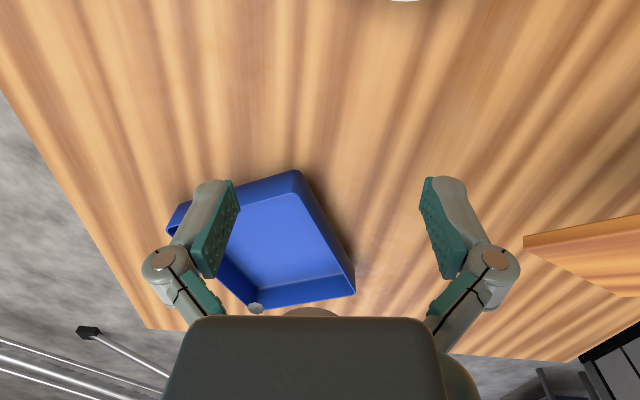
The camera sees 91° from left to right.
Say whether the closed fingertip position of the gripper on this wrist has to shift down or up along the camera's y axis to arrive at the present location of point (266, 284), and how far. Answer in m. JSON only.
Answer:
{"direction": "down", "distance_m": 0.147}

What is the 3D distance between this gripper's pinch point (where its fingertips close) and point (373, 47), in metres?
0.204

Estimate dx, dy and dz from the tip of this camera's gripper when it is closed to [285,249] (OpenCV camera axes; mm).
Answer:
(-54, 77, 346)

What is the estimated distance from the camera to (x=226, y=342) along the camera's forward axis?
3.7 centimetres

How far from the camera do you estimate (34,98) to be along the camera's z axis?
0.317m

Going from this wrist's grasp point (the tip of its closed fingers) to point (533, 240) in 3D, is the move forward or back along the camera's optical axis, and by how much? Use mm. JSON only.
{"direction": "forward", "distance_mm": 116}

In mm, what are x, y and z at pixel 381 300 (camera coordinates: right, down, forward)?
(110, 180, 561)

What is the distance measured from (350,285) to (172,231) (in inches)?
9.83

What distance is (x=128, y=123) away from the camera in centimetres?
33.3

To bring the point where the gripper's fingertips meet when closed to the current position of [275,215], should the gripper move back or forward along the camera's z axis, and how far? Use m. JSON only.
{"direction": "forward", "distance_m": 0.296}

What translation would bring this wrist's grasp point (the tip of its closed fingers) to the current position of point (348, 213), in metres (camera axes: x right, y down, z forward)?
(0.035, 0.021, 0.293)

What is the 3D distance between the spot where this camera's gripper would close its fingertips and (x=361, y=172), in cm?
25.2

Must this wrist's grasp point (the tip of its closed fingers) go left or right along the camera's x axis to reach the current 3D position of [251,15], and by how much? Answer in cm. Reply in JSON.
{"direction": "left", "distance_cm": 6.0}

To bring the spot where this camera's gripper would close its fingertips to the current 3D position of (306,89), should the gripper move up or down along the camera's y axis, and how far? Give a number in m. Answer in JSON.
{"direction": "up", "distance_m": 0.103}

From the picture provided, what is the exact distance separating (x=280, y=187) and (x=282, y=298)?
0.791 feet

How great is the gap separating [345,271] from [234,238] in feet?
0.545

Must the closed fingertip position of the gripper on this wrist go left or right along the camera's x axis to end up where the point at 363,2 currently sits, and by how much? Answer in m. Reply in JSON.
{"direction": "right", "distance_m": 0.032}

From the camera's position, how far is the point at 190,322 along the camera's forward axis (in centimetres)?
7.9

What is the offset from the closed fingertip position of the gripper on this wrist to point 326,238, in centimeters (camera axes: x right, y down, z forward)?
(0.5, 5.1, 26.8)

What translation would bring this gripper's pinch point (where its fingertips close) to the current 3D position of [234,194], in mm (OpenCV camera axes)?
(-35, 1, -2)
